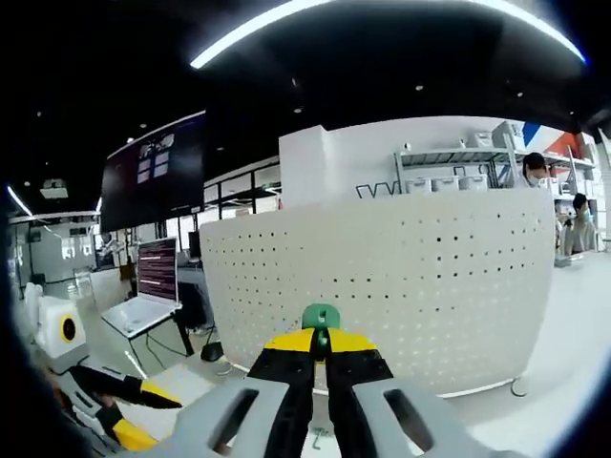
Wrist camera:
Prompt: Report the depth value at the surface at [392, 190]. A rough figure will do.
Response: 2.5 meters

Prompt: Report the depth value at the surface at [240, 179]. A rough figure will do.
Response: 4.2 meters

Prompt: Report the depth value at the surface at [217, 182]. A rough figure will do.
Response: 4.4 meters

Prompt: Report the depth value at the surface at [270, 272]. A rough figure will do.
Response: 0.3 meters

